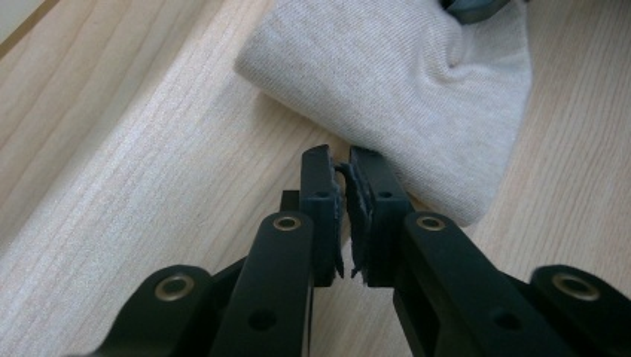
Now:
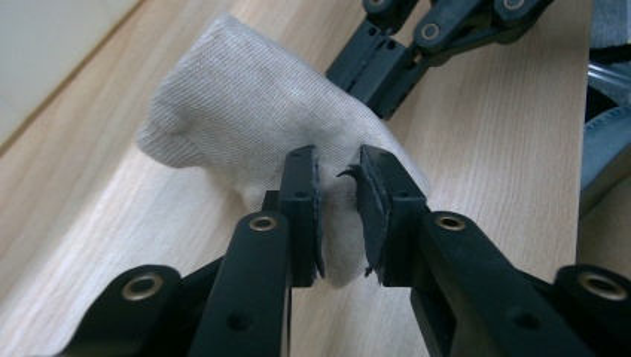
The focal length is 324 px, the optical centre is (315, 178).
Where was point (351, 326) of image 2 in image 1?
hidden
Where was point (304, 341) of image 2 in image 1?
hidden
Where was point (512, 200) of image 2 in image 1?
[605, 147]
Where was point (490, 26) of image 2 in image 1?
moved
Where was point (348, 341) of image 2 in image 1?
hidden
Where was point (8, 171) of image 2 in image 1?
[55, 32]
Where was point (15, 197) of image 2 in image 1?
[66, 63]
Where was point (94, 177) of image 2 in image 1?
[155, 54]
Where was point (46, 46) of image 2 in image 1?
out of view
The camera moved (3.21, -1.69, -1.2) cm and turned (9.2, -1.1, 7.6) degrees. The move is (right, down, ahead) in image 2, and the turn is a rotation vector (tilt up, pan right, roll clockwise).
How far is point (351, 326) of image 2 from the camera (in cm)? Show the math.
In image 1: hidden, so can't triangulate
Estimated depth ≈ 11.9 cm
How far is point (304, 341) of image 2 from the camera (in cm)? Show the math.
In image 1: hidden, so can't triangulate
Estimated depth ≈ 11.6 cm
